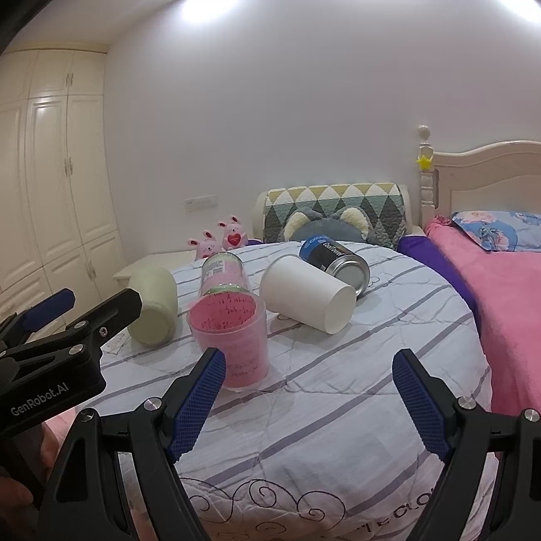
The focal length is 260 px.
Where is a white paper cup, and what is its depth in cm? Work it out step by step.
Position in the image: (295, 290)
Opposite edges: (263, 275), (353, 310)
Span in the image = sqrt((353 - 263)**2 + (310 - 275)**2) = 97 px
Real span ~ 10.2 cm
Distance from the camera = focal length * real span / span in the image = 260 * 10.2 / 97 = 27.3 cm
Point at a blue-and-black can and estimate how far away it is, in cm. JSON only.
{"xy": [320, 250], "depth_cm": 33.8}
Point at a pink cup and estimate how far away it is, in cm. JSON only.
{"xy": [230, 331], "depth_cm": 17.6}
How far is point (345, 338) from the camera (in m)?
0.251
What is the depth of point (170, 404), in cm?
7.1
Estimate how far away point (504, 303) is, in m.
0.515
